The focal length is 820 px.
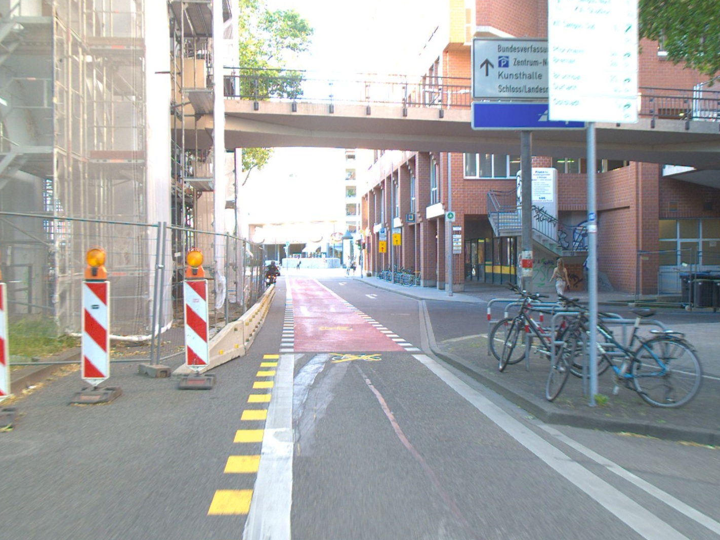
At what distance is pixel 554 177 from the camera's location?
36.0m

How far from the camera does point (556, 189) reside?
118ft

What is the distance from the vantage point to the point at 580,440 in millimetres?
7308

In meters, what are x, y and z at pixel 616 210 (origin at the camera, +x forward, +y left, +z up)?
(36.01, -11.36, 2.50)

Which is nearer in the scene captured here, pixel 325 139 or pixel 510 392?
pixel 510 392

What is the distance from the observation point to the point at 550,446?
7161mm

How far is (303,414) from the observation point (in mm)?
8554

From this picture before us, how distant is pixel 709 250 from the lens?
34453 mm

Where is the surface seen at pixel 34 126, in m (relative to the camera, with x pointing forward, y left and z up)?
(19.33, 7.67, 3.23)

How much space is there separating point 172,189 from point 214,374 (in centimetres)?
1065

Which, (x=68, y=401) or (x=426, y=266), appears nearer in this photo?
(x=68, y=401)

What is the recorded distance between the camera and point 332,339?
1674 centimetres

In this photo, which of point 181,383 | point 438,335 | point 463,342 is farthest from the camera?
point 438,335

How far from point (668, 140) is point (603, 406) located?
18198 millimetres

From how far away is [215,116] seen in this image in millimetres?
19308

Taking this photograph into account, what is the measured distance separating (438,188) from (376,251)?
92.4ft

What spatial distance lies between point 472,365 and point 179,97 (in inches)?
548

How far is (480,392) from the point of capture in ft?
33.2

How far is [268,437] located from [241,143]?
1868 cm

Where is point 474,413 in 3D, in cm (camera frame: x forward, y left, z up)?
(867, -122, -145)

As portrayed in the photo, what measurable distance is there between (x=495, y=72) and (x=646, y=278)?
20927 mm

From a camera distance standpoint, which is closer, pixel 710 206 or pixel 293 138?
pixel 293 138

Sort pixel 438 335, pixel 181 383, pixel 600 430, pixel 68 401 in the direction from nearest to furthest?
pixel 600 430 < pixel 68 401 < pixel 181 383 < pixel 438 335
